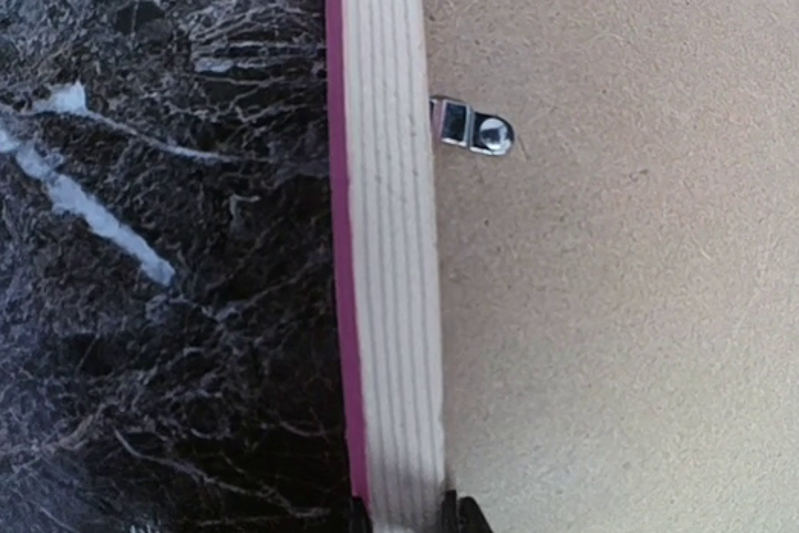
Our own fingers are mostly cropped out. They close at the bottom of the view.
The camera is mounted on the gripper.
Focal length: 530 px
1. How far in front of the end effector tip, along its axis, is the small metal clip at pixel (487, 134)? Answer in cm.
about 3.8 centimeters
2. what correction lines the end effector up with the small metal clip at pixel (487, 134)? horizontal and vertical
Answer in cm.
right: 1.6 centimeters, up: 6.5 centimeters
